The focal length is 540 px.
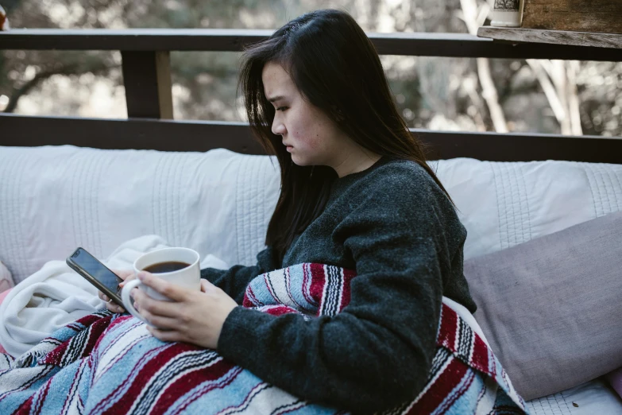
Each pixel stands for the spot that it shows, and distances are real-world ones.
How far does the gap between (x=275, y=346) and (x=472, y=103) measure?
511cm

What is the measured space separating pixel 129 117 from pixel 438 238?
1426 mm

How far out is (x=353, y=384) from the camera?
81cm

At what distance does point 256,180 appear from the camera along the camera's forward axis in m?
1.56

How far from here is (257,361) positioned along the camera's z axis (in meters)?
0.84

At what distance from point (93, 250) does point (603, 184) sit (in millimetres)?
1444

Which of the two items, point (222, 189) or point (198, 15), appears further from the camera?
point (198, 15)

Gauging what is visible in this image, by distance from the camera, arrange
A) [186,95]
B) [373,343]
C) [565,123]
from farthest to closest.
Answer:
[186,95], [565,123], [373,343]

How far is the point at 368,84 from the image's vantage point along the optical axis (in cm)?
104

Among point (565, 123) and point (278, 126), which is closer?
point (278, 126)

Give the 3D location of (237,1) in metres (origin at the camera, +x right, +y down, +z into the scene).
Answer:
(-0.77, -2.17, 5.73)

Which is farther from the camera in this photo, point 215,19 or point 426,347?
point 215,19

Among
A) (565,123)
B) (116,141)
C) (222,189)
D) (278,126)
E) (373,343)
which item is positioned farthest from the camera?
(565,123)

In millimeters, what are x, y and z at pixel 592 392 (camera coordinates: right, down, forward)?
(615, 404, 1185)

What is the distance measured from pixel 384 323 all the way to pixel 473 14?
4538 millimetres

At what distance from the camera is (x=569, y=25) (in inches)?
54.8

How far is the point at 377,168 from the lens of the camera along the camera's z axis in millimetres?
1016

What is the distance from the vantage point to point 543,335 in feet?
3.89

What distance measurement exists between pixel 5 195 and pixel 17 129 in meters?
0.50

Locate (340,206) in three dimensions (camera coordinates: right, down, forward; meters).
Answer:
(0.06, 0.00, 1.02)

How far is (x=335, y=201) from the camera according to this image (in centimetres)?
105

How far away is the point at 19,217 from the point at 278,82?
1.03 metres

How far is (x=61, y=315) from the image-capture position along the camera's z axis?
1.27m
